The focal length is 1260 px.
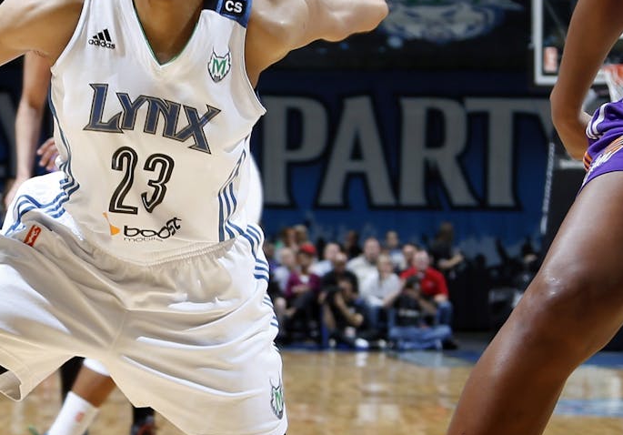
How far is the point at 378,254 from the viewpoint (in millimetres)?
16299

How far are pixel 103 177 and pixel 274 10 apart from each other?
593 millimetres

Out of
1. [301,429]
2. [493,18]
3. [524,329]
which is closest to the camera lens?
[524,329]

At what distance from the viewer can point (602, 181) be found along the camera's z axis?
98.4 inches

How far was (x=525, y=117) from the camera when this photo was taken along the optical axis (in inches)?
833

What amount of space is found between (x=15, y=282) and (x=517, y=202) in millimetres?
18539

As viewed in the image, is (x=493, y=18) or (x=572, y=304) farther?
(x=493, y=18)

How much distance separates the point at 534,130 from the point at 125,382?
61.0 feet

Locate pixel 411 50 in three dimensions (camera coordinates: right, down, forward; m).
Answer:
(1.57, -2.62, 19.91)

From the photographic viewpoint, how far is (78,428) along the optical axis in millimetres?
4964

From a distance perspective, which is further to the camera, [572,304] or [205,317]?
[205,317]

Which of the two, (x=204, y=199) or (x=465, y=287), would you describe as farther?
(x=465, y=287)

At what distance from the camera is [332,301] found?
1591cm

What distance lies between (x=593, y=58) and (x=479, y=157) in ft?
60.9

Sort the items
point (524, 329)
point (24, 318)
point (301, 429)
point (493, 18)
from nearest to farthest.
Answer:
point (524, 329)
point (24, 318)
point (301, 429)
point (493, 18)

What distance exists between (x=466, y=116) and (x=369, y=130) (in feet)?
5.32

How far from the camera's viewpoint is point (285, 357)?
558 inches

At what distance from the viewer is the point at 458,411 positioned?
2.27m

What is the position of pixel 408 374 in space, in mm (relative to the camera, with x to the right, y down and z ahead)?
(913, 1474, 11775)

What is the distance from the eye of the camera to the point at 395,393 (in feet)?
32.2

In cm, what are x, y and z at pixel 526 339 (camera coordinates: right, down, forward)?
(39, 22, 226)

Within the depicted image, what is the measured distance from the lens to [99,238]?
10.2ft

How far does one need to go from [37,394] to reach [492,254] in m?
12.4
